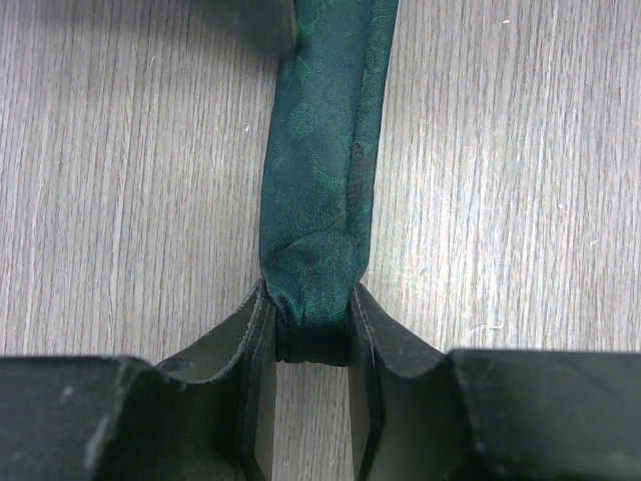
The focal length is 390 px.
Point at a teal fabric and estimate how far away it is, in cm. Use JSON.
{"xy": [331, 85], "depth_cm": 14.9}
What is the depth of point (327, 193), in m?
0.146
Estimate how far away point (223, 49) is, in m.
0.160
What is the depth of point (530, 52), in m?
0.155
